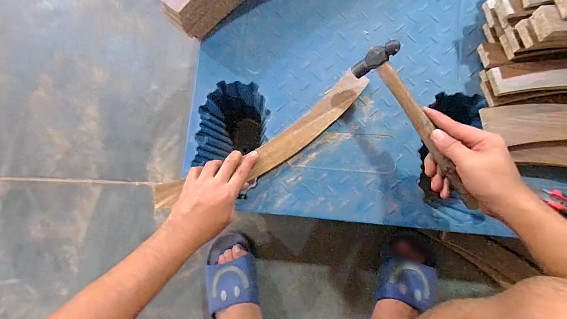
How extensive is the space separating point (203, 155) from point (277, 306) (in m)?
0.363

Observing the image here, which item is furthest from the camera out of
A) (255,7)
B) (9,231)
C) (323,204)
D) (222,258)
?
(9,231)

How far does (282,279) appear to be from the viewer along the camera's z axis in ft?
1.969

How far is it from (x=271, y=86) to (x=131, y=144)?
1.314ft

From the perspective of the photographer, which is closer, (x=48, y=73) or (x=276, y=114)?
(x=276, y=114)

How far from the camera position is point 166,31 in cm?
71.3

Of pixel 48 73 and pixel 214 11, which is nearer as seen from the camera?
pixel 214 11

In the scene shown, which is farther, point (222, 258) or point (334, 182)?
point (222, 258)

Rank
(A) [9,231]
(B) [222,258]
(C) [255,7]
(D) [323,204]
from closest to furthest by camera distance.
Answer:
(D) [323,204], (C) [255,7], (B) [222,258], (A) [9,231]

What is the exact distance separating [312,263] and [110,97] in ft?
2.087

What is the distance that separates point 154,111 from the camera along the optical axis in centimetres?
67.6

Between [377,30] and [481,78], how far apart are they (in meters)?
0.206

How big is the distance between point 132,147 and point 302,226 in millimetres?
465

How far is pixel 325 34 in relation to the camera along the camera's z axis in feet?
1.721

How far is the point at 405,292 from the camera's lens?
1.663 feet

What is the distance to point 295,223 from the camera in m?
0.625

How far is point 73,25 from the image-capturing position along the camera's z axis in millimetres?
728

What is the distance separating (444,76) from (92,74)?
0.806m

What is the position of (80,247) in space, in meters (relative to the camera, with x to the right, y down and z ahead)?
(-0.501, 0.218, 0.660)

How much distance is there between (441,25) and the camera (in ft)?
1.649

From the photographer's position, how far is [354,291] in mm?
592

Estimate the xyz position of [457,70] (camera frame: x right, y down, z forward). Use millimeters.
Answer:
(322, -165, 495)

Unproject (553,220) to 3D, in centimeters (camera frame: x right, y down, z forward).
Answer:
(29.7, 6.7, 29.4)
